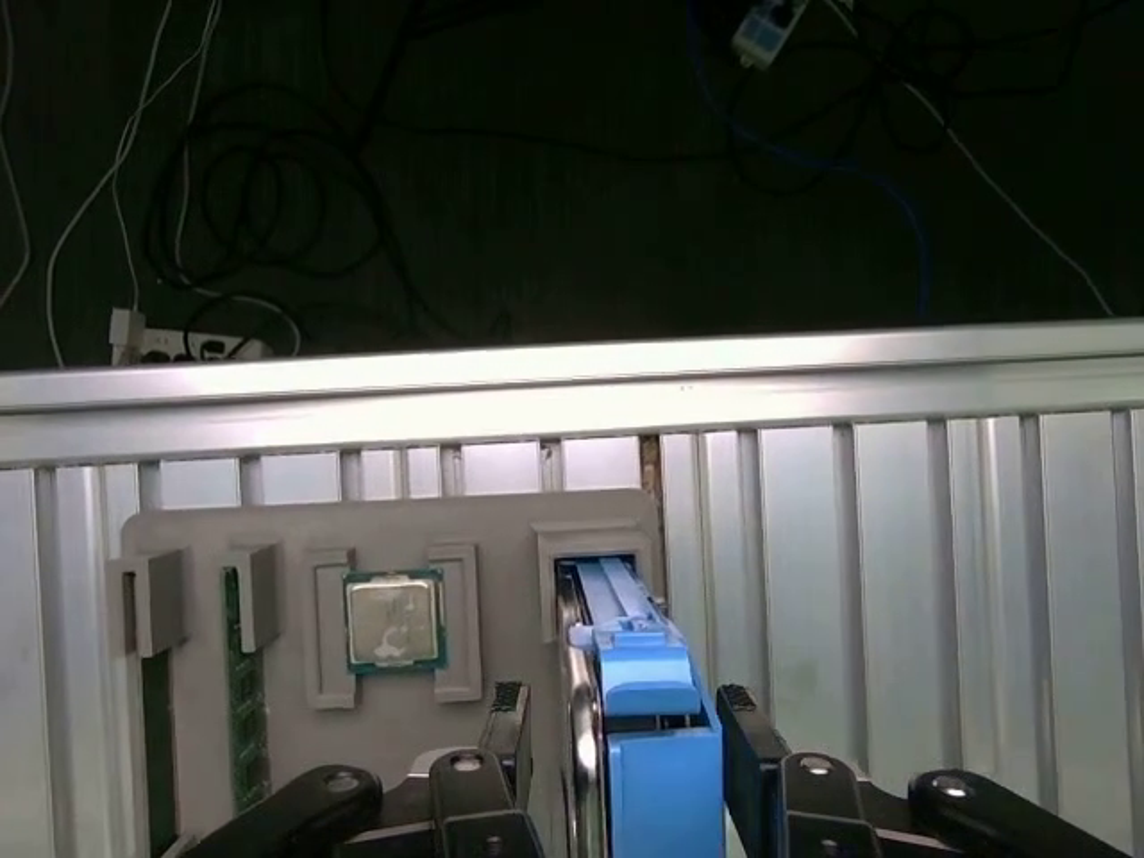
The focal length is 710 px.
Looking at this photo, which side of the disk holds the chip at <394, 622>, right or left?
left
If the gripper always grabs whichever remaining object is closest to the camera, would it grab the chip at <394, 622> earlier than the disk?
no
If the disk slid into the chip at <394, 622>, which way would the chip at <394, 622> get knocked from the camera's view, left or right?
left
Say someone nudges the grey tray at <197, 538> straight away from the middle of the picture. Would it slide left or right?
left
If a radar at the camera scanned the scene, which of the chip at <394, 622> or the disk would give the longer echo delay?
the chip
